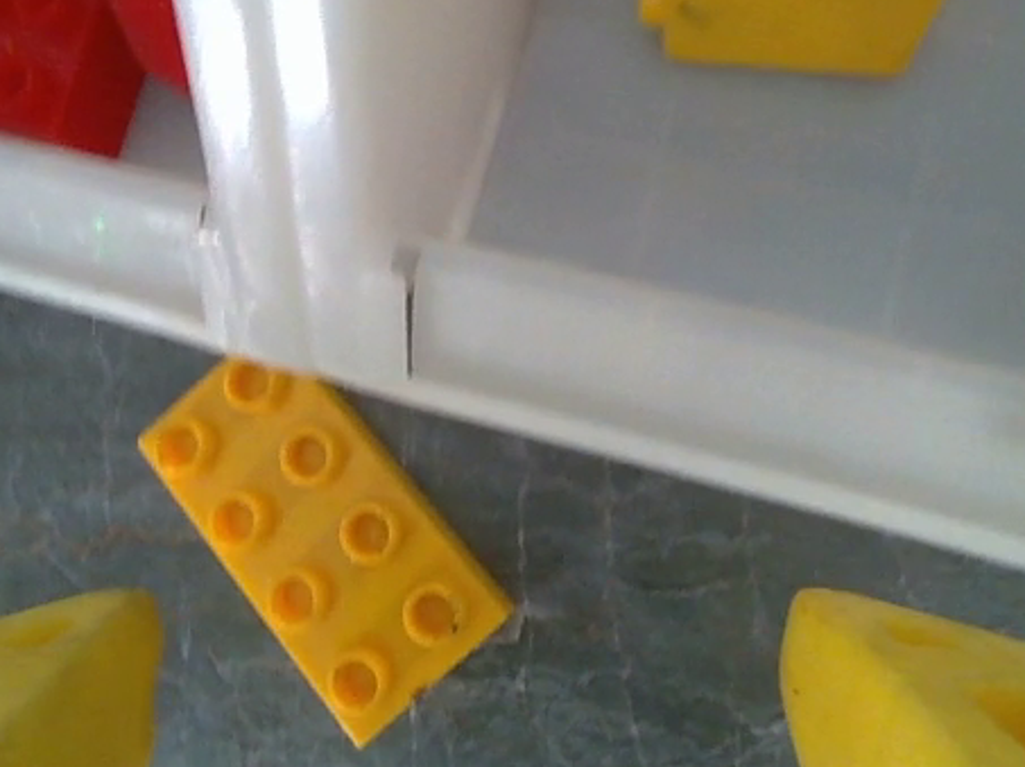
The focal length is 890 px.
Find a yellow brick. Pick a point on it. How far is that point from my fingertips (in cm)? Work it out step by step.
Where the fingertips would meet: pixel (474, 632), depth: about 9.3 cm
Yellow brick: pixel (329, 546), depth: about 14.4 cm
Ahead = object depth - fingertip depth = 14.4 - 9.3 = 5.1 cm
Right of the fingertips: about -2.3 cm
Down from the fingertips: about 0.5 cm
Straight-line distance = sqrt(ahead^2 + right^2 + down^2) = sqrt(5.1^2 + (-2.3)^2 + 0.5^2) = 5.6 cm
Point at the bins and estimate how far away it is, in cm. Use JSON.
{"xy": [756, 378], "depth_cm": 10.4}
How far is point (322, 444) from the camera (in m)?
0.147
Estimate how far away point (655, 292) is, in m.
0.106
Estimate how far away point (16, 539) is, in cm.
16.5
